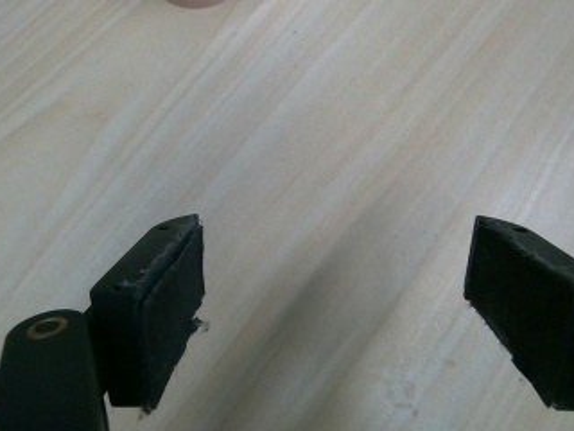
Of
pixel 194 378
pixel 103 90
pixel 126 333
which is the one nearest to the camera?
pixel 126 333

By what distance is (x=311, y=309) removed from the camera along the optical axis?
5.64 inches

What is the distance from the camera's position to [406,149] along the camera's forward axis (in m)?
0.156

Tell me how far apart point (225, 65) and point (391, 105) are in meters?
0.071

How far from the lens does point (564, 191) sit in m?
0.154

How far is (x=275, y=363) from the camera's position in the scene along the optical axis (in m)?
0.139

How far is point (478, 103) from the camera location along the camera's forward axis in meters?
0.161

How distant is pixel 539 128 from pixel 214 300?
0.492 feet

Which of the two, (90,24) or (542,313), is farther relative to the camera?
(90,24)

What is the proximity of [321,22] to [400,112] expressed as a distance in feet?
0.172

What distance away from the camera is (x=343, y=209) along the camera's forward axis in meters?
0.151

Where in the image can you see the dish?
[194,2]

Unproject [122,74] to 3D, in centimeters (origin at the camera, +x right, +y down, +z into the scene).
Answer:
(-6.7, -5.7, 16.0)

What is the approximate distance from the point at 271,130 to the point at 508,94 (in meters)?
0.102

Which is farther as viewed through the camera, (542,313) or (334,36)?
(334,36)

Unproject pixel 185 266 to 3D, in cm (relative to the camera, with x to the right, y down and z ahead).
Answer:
(-2.2, 1.1, 8.4)

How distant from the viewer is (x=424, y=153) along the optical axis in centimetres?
15.6

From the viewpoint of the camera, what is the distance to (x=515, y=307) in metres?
0.079
